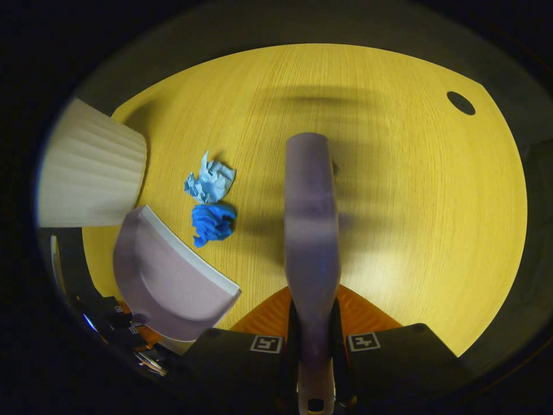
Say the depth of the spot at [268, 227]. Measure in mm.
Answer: 175 millimetres
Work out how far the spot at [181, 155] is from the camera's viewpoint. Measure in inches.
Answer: 8.2 inches
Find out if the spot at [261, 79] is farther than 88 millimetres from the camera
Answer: yep
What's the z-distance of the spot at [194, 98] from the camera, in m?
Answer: 0.213 metres
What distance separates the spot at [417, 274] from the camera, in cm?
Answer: 13.2 centimetres
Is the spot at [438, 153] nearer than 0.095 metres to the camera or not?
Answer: nope
